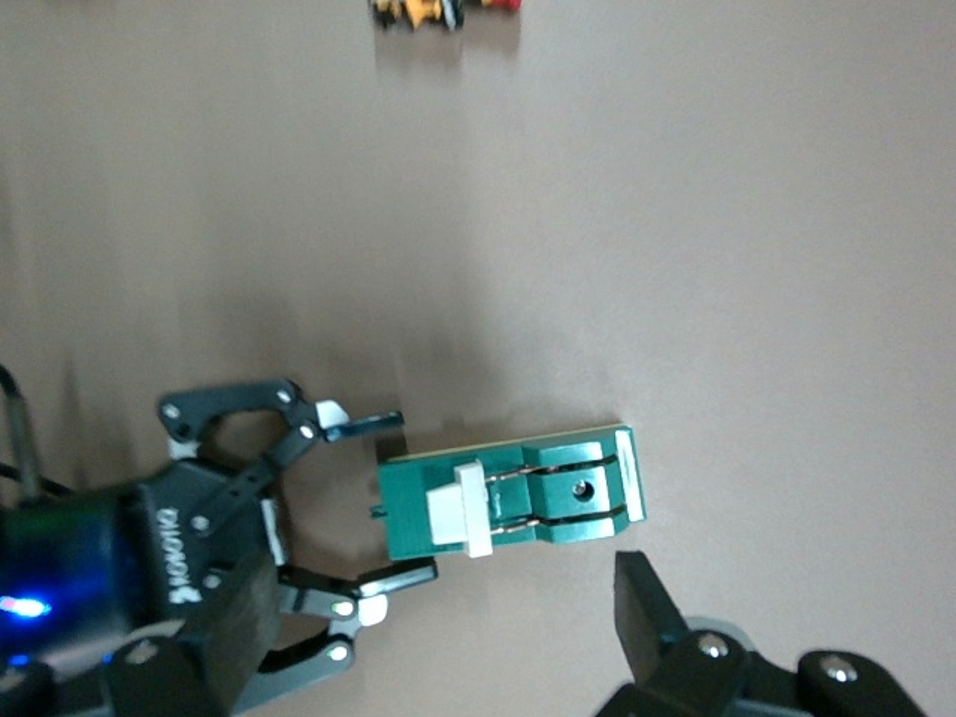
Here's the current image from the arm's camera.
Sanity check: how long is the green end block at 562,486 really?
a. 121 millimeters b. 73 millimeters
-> a
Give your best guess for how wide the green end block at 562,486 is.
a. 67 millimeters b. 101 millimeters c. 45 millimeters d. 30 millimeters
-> c
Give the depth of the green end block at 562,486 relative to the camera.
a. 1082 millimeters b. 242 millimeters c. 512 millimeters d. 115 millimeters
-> b
